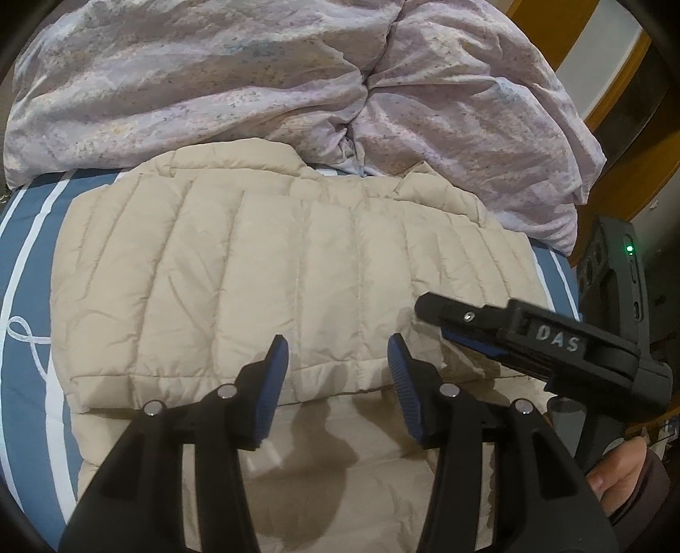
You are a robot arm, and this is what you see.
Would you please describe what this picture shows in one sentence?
A beige quilted garment lies folded on blue and white striped bedding beside a crumpled pale floral cover, with dark gripper jaws in front and a hand holding a black device marked "DAS" at the right.
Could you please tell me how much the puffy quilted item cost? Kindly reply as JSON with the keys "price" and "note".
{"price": null, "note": "The photo doesn't show what it cost, so I can't tell."}
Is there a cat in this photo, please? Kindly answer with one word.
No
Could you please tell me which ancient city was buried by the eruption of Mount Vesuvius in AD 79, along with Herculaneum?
Pompeii, in Roman Italy.
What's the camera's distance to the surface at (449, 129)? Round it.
approx. 11 inches
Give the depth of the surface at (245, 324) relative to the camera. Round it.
approx. 6 inches
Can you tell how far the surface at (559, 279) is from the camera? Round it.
approx. 16 inches
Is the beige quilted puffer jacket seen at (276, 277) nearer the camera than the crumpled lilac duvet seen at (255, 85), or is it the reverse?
the beige quilted puffer jacket
